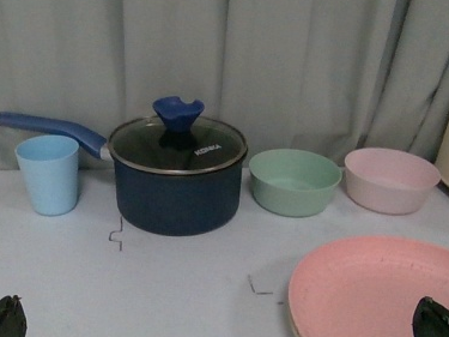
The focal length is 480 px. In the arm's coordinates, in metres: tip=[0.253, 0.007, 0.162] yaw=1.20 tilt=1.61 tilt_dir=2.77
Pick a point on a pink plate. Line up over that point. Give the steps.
Pink plate: at (355, 292)
Going straight down, the gripper lands: below the image
Error right in the image ≈ 0.182 m
Error up in the image ≈ 0.291 m
Image right, in the arm's axes = (cos(yaw), sin(yaw)) = (cos(1.20), sin(1.20)) = (0.362, 0.932)
Image up, in the arm's axes = (-sin(yaw), cos(yaw)) = (-0.932, 0.362)
Move = error right × image right + error up × image up = 0.182 × (0.362, 0.932) + 0.291 × (-0.932, 0.362) = (-0.205, 0.275) m
New position = tip + move = (0.253, 0.007) + (-0.205, 0.275) = (0.048, 0.282) m
Length of the move = √((-0.205)² + 0.275²) = 0.343 m
Lined up before the move (within 0.02 m)? 0.343 ≥ 0.02, so no
